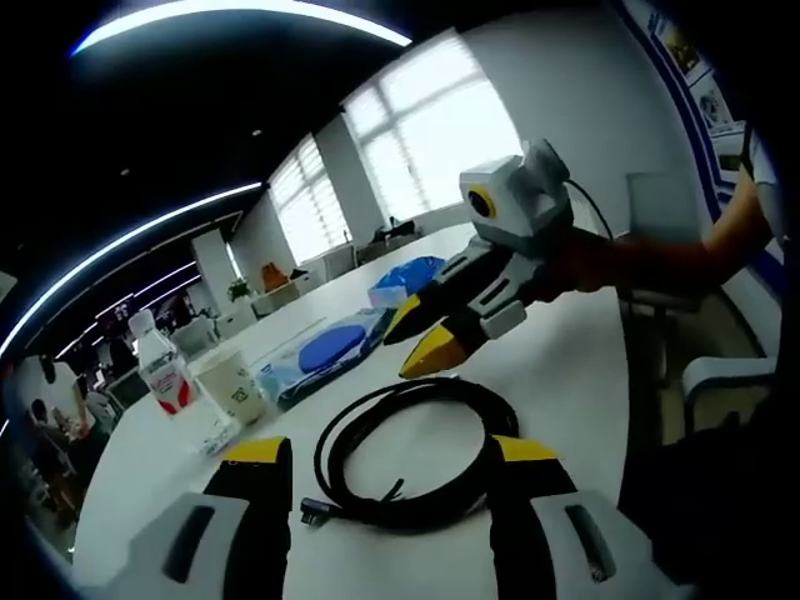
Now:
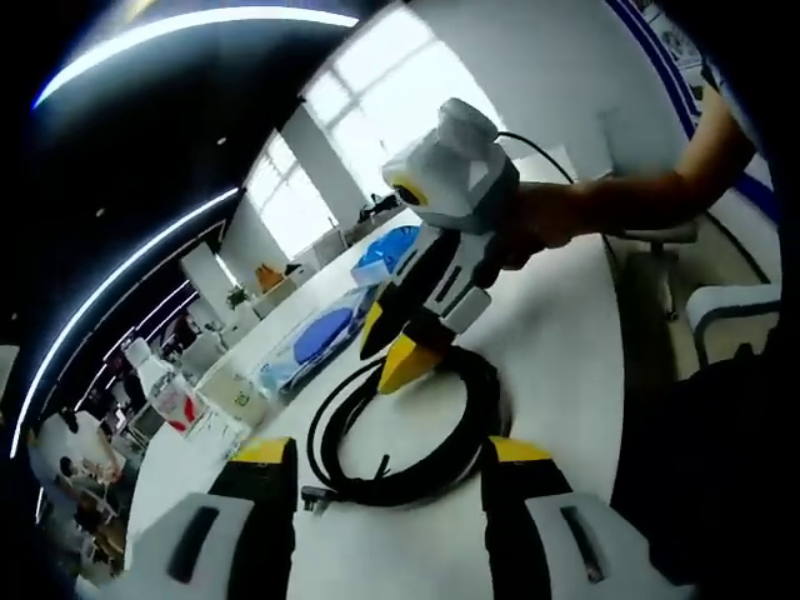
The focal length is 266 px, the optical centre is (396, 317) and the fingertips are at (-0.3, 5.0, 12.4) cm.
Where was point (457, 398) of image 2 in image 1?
[475, 437]
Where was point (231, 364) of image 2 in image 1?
[237, 358]
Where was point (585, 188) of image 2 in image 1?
[622, 244]
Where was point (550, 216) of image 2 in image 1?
[587, 262]
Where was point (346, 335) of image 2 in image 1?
[358, 353]
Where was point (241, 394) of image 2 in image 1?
[241, 390]
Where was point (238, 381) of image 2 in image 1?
[240, 377]
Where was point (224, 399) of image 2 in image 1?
[221, 391]
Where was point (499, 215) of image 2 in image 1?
[549, 247]
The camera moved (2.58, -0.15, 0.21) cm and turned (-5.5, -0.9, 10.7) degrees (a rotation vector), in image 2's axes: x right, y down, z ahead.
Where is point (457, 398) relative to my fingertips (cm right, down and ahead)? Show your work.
Same point in image 1: (475, 437)
Lens distortion: too large to triangulate
Depth by eye ~ 16.2 cm
Right of the camera ~ 3.9 cm
Down from the camera ~ 5.2 cm
From the fingertips = (right, down, depth) - fingertips = (3.9, 5.2, 16.2) - (-0.3, 5.0, 12.4) = (4.2, 0.2, 3.8) cm
Would the fingertips close on that exact spot? no
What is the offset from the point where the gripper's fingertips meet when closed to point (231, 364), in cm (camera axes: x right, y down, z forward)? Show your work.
Same point in image 1: (237, 358)
Lens distortion: too large to triangulate
Depth by eye ~ 26.9 cm
Right of the camera ~ -19.5 cm
Down from the camera ~ 5.6 cm
From the fingertips = (right, down, depth) - fingertips = (-19.5, 5.6, 26.9) - (-0.3, 5.0, 12.4) = (-19.2, 0.6, 14.5) cm
Would the fingertips close on that exact spot? no
